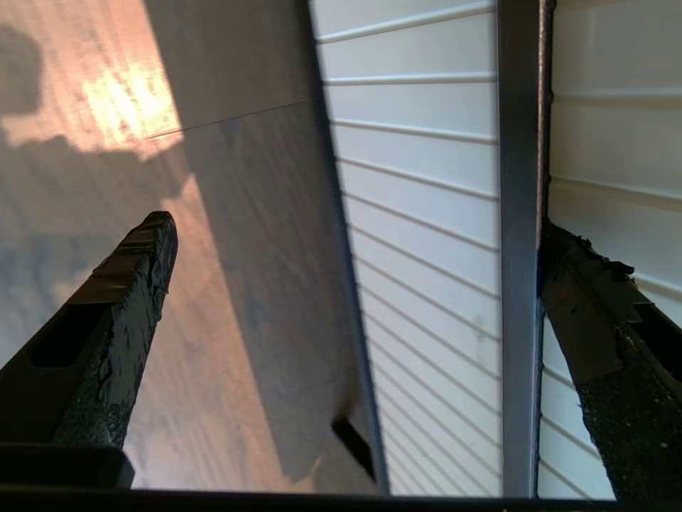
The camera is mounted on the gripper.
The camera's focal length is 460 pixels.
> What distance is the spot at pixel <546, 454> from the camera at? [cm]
17.8
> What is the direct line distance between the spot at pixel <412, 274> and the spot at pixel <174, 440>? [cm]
30.4
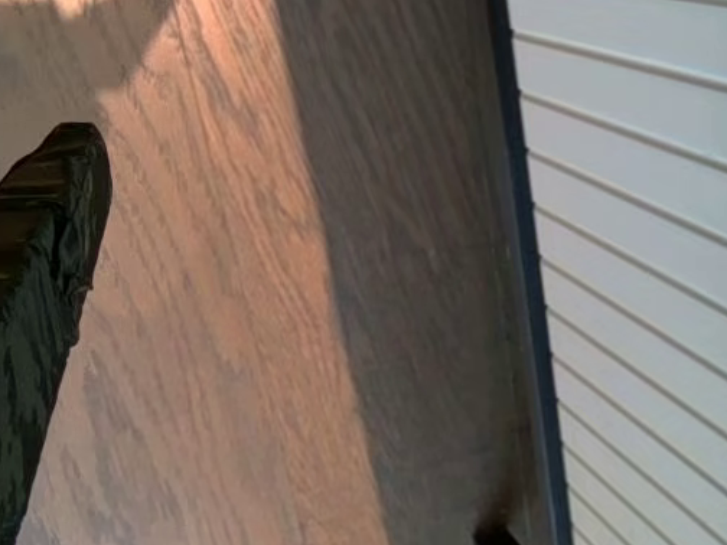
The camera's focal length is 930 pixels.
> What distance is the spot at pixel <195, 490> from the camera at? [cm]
46.0
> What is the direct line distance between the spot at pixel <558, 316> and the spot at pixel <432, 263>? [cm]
13.2
